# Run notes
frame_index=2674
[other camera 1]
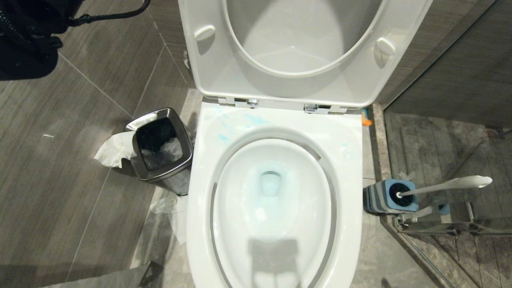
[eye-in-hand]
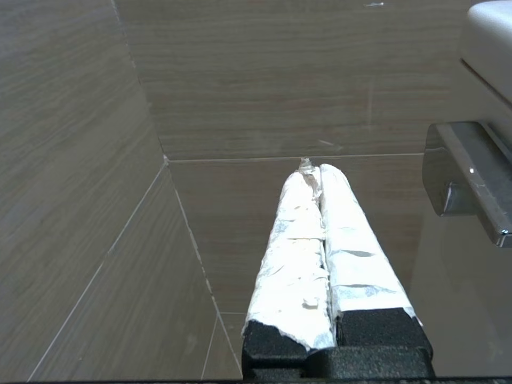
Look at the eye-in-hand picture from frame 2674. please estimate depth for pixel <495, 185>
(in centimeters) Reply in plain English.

The depth is 14.6cm.

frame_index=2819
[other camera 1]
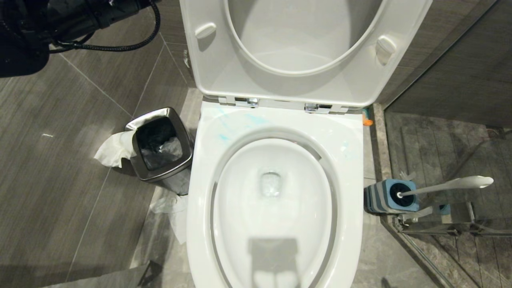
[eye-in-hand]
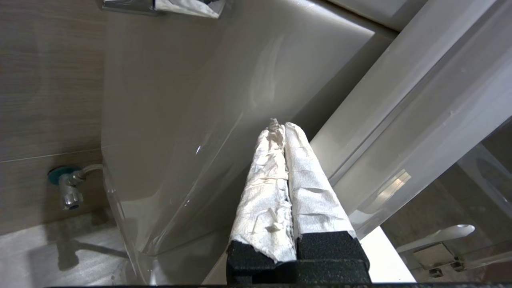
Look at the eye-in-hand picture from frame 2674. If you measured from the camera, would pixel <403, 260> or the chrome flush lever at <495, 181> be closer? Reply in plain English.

The chrome flush lever at <495, 181> is closest.

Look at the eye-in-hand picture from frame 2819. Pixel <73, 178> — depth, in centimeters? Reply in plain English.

Around 50.3cm.

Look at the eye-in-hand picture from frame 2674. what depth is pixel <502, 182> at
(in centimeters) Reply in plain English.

Looks like 14.5cm.

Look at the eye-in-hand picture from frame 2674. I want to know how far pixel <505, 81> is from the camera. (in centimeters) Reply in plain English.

Around 16.2cm.

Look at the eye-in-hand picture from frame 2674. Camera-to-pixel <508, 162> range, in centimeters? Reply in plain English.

Looks like 15.4cm.

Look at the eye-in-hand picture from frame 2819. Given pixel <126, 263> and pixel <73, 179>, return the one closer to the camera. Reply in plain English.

Pixel <73, 179> is closer to the camera.

